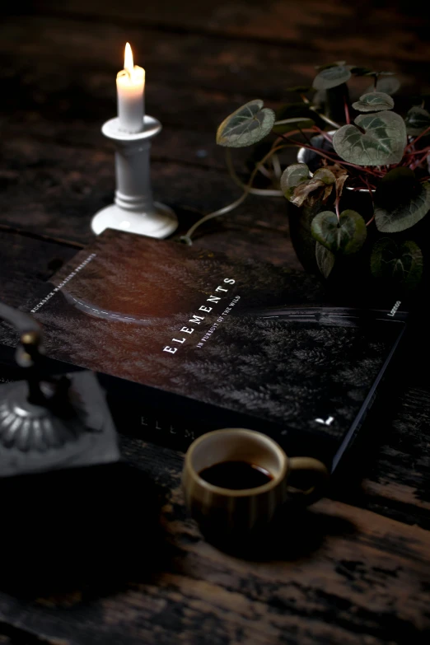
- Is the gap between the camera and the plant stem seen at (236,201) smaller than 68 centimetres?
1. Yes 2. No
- 2.
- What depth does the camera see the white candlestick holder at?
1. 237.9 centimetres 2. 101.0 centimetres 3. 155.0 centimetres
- 2.
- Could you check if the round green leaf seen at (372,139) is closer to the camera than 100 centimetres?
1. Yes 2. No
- 1.
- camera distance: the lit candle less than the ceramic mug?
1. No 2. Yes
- 1.
